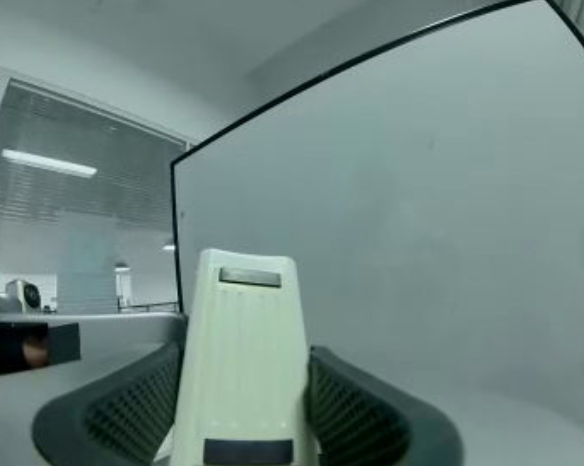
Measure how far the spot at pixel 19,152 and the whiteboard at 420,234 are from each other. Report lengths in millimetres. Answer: 1619 millimetres
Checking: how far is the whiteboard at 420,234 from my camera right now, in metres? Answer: 0.47 metres
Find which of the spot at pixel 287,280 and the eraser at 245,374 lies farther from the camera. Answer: the spot at pixel 287,280
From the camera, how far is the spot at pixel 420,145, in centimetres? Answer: 49 centimetres
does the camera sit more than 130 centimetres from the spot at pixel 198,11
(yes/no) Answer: yes
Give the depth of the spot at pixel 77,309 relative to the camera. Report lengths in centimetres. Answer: 95 centimetres
